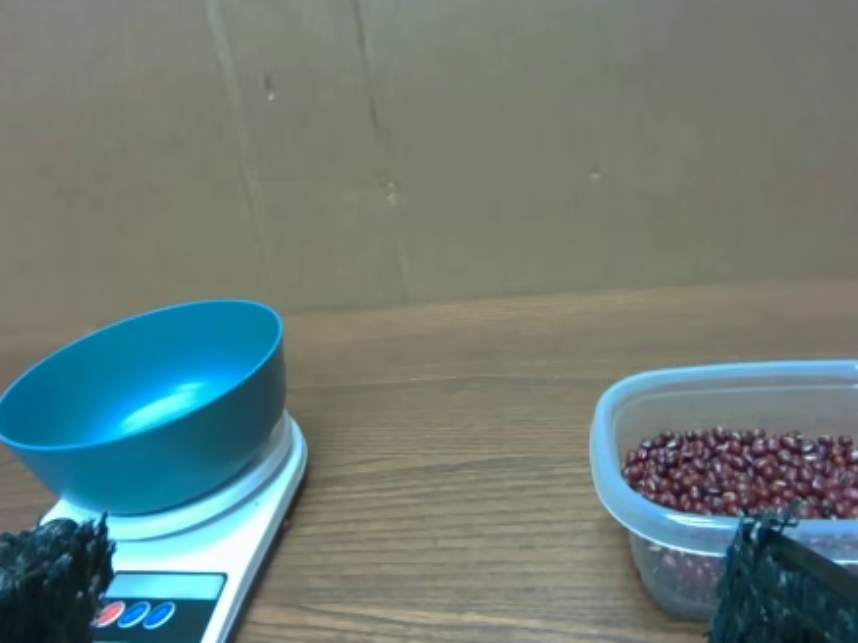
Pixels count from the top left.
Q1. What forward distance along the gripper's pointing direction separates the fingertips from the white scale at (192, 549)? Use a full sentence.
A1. The approach depth from the fingertips to the white scale at (192, 549) is about 0.186 m.

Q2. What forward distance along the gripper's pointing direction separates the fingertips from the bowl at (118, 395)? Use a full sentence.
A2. The approach depth from the fingertips to the bowl at (118, 395) is about 0.303 m.

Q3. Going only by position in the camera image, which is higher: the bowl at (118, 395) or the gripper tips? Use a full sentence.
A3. The bowl at (118, 395) is higher in the camera image.

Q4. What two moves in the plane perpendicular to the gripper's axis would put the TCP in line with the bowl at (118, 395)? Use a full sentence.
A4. To center the bowl at (118, 395) on the tool axis, the gripper moves 0.210 m to the left and 0.157 m down.

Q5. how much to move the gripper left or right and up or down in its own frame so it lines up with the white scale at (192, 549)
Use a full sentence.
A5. To center the white scale at (192, 549) on the tool axis, the gripper moves 0.123 m to the left and 0.182 m down.

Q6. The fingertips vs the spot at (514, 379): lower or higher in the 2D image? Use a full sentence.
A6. The fingertips are lower in the 2D image.

